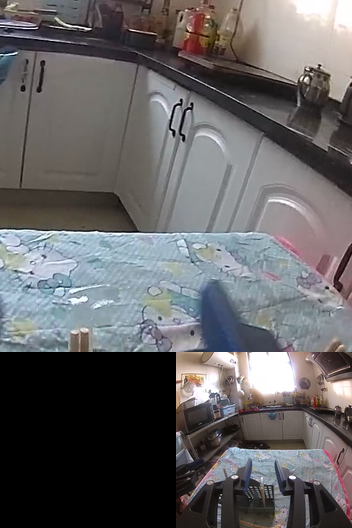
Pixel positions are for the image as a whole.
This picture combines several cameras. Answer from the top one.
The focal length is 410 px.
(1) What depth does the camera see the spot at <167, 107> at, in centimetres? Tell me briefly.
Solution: Relative to the camera, the spot at <167, 107> sits at a depth of 137.3 centimetres.
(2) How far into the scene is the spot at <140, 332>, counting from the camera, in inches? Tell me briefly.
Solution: The z-distance from the camera to the spot at <140, 332> is 16.6 inches.
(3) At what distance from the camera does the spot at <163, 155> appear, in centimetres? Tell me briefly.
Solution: The spot at <163, 155> appears at a camera distance of 139.2 centimetres.
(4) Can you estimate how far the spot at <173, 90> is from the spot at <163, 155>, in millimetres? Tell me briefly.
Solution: Measured point to point, the spot at <163, 155> and the spot at <173, 90> are 224 millimetres apart.
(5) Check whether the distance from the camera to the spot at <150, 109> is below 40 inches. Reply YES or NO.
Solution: NO
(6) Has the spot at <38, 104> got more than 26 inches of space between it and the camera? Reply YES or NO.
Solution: YES
